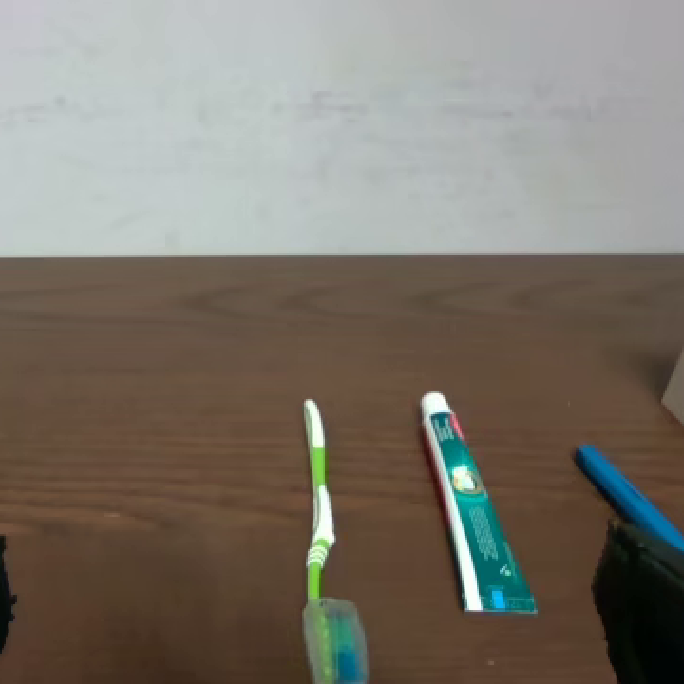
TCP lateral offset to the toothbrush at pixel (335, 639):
Right by 0.02 metres
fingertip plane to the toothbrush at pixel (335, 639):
0.10 metres
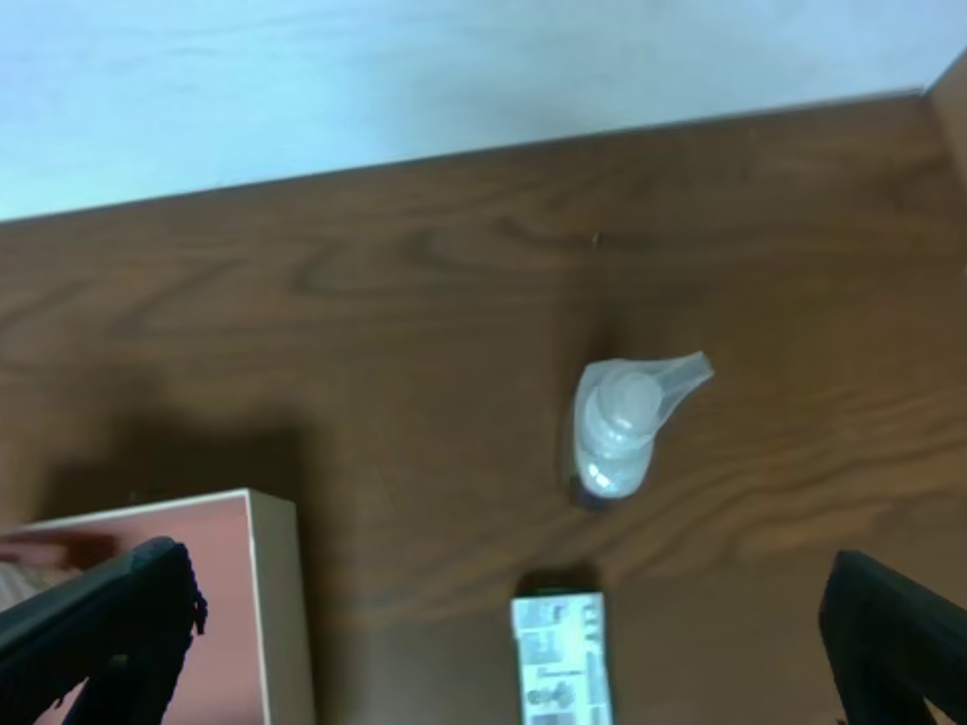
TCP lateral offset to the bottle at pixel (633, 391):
Right by 0.06 metres
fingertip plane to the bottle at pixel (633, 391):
0.21 metres
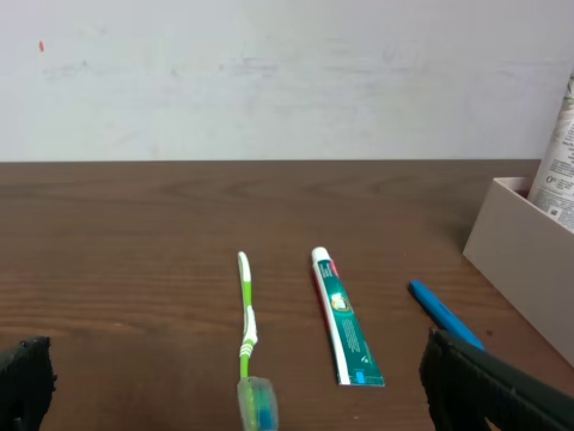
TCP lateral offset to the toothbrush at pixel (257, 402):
Right by 0.02 metres
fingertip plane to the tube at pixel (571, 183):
0.23 metres
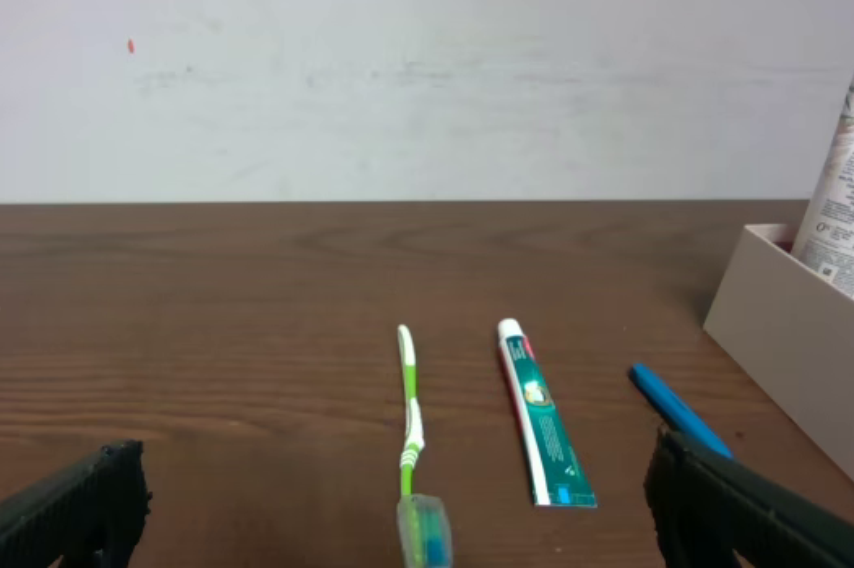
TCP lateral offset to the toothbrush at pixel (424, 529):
Right by 0.02 metres
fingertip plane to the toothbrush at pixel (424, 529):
0.10 metres
